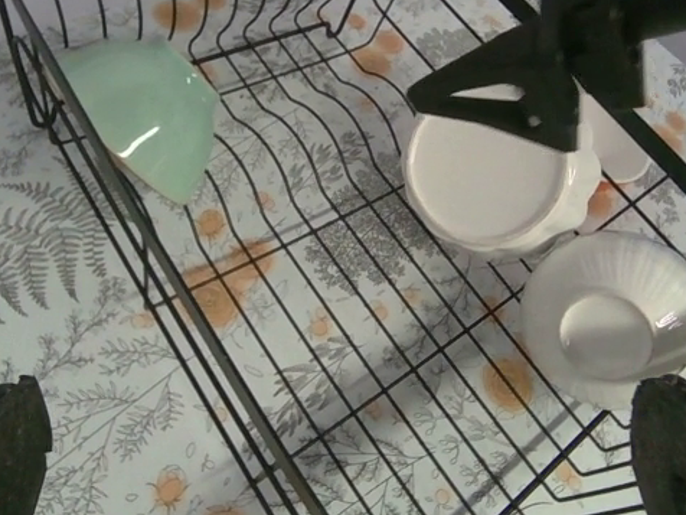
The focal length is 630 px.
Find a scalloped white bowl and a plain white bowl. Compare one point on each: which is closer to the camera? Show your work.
Scalloped white bowl: at (617, 316), depth ≈ 36.6 cm
Plain white bowl: at (496, 182), depth ≈ 42.1 cm
Depths: 36.6 < 42.1
Answer: scalloped white bowl
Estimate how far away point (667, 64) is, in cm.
73.0
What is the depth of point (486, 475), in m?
0.40
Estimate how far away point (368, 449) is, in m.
0.39
